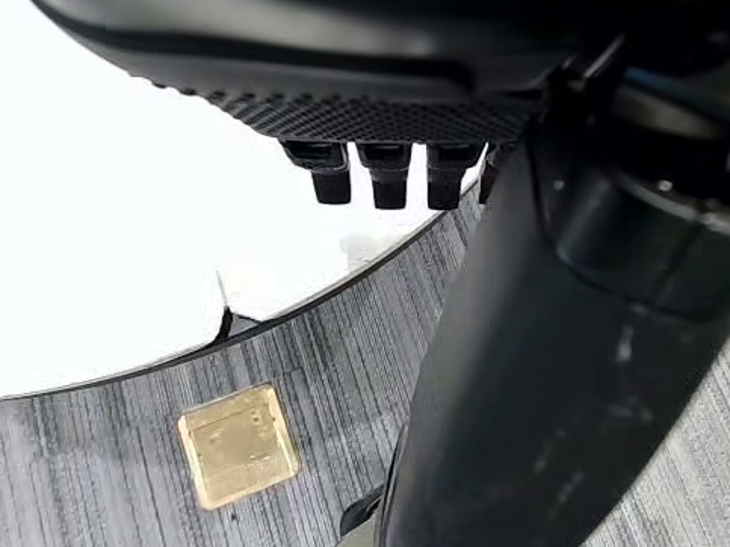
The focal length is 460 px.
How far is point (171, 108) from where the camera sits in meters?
0.278

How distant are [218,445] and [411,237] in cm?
46.2

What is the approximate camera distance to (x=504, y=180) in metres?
0.058

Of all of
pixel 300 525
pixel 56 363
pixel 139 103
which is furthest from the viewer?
pixel 300 525

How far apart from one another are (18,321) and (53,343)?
0.067ft

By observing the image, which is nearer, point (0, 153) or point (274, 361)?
point (0, 153)

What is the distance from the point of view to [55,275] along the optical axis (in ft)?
0.806

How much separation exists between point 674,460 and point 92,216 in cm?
74.9

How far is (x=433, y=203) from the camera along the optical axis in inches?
6.39

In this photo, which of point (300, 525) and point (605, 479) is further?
point (300, 525)

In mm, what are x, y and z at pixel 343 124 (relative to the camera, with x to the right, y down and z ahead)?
(-3, -25, 78)

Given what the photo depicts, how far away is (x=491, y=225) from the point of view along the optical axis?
2.34 inches

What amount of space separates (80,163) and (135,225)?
0.153ft

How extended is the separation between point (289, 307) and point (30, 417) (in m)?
0.558

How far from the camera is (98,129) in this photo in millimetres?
271

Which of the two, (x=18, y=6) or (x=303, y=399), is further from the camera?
(x=303, y=399)

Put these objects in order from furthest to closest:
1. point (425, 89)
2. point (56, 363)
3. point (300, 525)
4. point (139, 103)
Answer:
point (300, 525) > point (139, 103) > point (56, 363) > point (425, 89)

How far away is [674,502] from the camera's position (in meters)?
0.603

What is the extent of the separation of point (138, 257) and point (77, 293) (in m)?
0.031

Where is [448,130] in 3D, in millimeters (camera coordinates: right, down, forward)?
(14, -23, 73)

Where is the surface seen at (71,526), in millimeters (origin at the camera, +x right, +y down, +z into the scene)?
(-350, 305, 602)

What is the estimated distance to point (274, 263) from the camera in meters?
0.255

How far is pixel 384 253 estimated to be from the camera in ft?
0.861
